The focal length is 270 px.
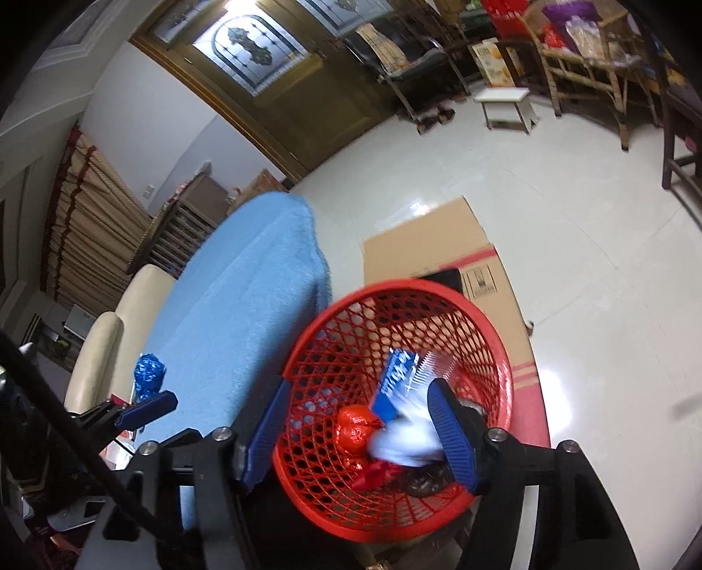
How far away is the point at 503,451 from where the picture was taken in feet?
0.210

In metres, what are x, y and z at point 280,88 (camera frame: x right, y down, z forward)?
(-0.681, -2.002, 1.770)

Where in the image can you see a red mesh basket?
[307,364]

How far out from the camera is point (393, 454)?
0.218m

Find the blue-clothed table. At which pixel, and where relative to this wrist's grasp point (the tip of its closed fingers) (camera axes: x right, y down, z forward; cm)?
(246,298), offset (-14.7, -5.0, 21.4)

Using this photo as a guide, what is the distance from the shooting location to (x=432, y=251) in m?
0.425

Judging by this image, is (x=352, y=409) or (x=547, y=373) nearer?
(x=352, y=409)

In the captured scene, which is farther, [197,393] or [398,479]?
[197,393]

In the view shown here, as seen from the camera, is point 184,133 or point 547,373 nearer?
point 547,373

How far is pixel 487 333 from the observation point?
18.3 cm

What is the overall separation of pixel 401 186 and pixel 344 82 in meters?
1.494

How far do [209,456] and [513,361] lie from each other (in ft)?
1.025

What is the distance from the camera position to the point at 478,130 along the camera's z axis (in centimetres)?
124.2

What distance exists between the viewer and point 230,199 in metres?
2.309

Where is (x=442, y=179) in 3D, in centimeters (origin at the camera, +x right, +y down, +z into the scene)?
(44.5, -65.4, 120.9)

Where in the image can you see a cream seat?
(110, 333)

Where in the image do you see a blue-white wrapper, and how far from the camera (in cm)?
[397,382], 29.1 cm

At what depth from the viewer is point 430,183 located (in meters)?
1.254

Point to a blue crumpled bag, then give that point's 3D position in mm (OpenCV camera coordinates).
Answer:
[149,375], at (-415, 135, 418)

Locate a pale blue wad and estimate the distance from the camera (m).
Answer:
(404, 443), 0.216 m

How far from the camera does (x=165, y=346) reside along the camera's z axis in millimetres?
540

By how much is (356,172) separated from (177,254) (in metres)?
1.747

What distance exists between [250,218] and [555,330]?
84.0cm
